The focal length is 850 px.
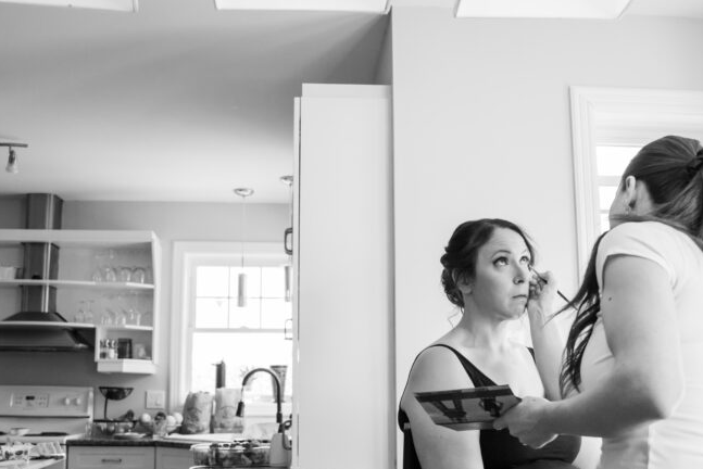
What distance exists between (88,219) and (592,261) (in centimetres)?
590

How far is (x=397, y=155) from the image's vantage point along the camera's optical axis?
3327mm

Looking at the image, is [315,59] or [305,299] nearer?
[305,299]

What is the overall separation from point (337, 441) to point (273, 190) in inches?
141

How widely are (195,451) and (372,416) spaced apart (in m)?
0.75

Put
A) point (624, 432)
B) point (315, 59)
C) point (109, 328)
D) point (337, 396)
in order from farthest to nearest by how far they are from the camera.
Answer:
point (109, 328) > point (315, 59) > point (337, 396) > point (624, 432)

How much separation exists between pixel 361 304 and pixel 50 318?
3.70m

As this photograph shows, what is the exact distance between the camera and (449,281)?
8.74 ft

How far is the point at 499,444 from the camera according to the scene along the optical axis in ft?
7.26

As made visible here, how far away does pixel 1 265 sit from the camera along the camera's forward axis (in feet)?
21.2

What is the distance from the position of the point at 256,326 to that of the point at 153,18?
11.5ft

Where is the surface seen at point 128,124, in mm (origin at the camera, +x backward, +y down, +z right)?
(-4980, -642, -1303)

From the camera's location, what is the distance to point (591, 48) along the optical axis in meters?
3.53

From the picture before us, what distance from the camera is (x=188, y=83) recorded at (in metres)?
4.38

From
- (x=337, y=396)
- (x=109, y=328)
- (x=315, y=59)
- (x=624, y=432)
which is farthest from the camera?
(x=109, y=328)

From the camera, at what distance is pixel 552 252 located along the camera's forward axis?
10.8ft

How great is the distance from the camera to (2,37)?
150 inches

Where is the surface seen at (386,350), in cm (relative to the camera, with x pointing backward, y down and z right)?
(-320, 44, 13)

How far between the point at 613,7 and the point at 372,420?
1.83 metres

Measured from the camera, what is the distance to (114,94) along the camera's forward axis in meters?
4.52

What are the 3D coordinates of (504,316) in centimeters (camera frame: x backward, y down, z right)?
(-249, 24, 45)

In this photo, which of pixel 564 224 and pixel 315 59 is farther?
pixel 315 59

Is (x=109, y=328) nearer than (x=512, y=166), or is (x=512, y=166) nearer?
(x=512, y=166)
